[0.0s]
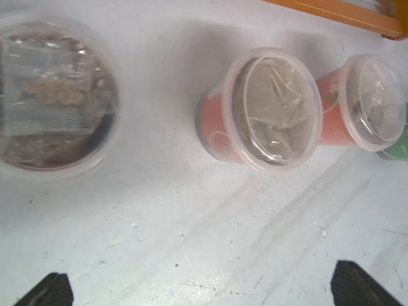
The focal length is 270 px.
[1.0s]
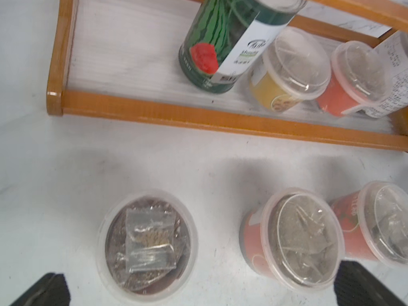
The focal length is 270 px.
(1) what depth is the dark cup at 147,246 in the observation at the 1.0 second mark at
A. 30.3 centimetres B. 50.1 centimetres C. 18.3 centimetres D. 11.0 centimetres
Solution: C
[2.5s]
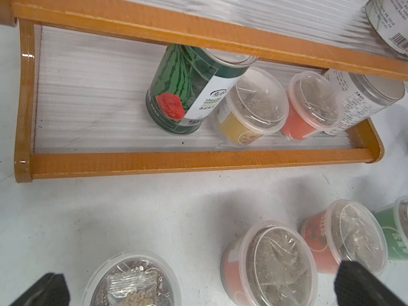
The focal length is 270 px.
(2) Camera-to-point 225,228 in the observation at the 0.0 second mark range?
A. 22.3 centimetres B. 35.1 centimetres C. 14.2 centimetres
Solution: A
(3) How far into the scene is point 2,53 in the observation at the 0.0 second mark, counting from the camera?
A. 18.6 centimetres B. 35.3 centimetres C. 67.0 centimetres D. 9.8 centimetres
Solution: D
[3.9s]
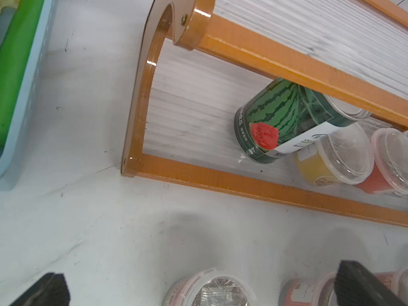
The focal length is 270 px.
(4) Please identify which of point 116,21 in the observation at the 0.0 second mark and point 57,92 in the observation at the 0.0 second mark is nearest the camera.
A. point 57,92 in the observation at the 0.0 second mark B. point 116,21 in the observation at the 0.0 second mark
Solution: A
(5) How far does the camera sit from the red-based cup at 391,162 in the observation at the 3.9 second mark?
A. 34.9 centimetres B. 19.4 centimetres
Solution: A
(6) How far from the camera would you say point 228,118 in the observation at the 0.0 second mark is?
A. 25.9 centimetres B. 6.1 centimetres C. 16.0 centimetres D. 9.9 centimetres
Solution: C
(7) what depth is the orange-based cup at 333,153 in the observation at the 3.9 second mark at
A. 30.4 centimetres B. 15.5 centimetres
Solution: A
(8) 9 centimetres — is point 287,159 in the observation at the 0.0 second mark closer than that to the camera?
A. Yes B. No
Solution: B
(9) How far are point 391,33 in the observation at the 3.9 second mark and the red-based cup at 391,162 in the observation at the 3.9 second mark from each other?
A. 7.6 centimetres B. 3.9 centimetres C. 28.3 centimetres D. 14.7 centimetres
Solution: D
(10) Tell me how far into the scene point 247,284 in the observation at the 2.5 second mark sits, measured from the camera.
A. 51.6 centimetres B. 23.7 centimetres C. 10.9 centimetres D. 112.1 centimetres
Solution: B
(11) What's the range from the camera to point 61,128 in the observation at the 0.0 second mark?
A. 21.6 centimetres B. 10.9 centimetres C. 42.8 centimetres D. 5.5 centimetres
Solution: B
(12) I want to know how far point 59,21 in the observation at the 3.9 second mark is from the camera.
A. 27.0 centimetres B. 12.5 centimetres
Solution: A
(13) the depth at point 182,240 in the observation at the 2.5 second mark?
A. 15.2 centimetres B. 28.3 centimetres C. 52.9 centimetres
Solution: B
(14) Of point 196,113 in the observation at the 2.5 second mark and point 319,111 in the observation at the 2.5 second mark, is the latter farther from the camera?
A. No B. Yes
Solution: B
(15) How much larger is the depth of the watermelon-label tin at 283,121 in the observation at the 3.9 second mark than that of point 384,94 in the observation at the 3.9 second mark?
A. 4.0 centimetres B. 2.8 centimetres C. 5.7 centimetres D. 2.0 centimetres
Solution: A
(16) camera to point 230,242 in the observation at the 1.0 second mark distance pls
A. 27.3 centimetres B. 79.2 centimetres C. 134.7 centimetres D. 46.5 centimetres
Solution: A
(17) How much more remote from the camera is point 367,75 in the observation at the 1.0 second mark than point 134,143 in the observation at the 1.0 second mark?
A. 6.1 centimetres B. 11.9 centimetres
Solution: A
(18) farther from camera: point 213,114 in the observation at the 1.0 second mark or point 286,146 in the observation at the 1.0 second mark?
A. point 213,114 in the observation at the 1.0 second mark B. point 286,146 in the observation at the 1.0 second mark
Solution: B
